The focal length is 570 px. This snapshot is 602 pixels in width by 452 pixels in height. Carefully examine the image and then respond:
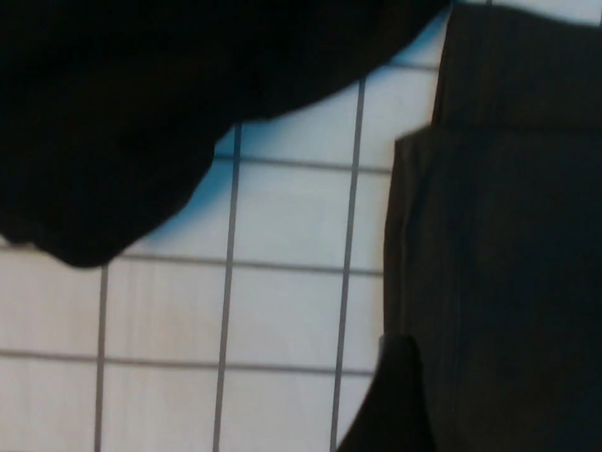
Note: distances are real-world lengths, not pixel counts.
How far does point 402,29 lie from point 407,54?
0.013m

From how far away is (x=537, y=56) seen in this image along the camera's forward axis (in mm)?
220

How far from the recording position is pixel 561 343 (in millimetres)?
224

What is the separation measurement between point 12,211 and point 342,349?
129mm

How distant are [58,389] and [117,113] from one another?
12.9 cm

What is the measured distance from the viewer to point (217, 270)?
0.755 ft

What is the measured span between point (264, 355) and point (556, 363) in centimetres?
11.9

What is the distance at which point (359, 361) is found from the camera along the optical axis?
0.759 feet

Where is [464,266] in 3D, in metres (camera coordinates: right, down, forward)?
(0.066, 0.016, 0.224)

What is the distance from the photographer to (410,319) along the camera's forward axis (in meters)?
0.226

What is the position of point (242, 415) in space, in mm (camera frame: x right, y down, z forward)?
(-24, 78, 233)

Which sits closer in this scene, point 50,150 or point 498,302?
point 50,150

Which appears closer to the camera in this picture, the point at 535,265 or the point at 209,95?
the point at 209,95

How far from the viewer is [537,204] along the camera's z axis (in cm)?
22.3

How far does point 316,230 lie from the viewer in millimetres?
229

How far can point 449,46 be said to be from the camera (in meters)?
0.222

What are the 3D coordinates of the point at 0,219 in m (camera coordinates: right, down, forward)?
(-0.091, -0.002, 0.180)

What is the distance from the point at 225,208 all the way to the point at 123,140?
7.0 cm

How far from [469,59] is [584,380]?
137 mm

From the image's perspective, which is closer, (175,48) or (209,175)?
(175,48)

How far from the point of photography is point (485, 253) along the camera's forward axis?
0.224 metres
